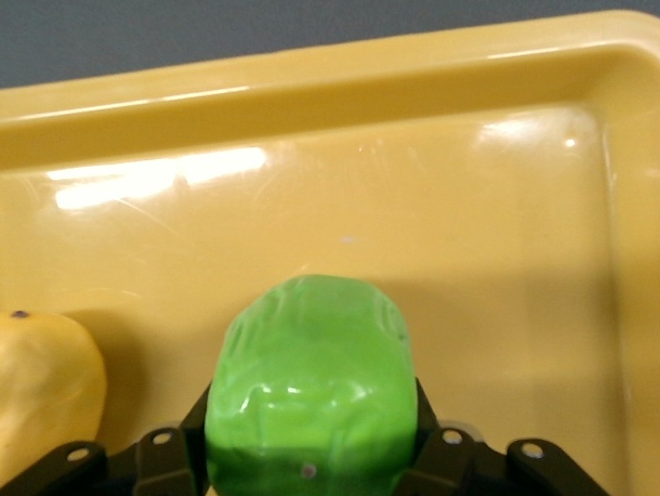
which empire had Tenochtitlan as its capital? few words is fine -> The Aztec Empire
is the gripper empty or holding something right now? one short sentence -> It looks to be holding a shiny green object between its fingers.
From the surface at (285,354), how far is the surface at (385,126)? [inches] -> 4.7 inches
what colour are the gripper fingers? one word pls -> Black
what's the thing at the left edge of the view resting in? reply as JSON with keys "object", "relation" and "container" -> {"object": "rounded fruit-like item", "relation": "in", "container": "tray"}
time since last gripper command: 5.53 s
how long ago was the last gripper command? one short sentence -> The last gripper command was 5.53 s ago.
